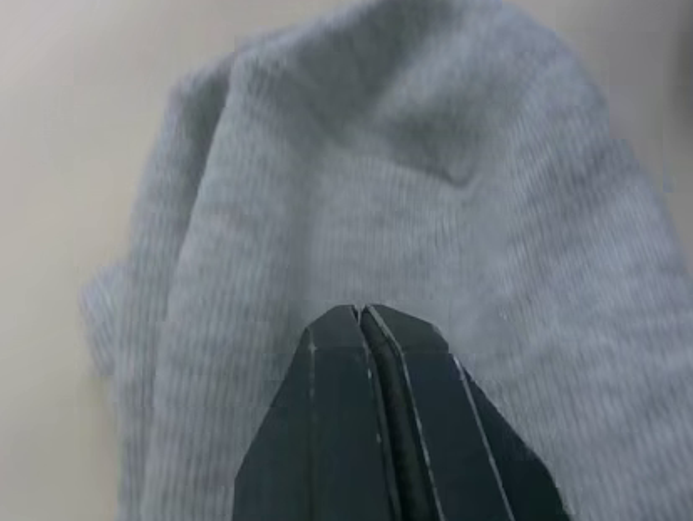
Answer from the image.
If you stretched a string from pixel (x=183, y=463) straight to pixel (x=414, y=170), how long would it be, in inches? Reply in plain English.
About 2.6 inches.
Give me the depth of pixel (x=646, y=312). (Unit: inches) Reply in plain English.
About 3.6 inches.
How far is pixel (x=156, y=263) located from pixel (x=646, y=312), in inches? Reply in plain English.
Looks like 2.9 inches.
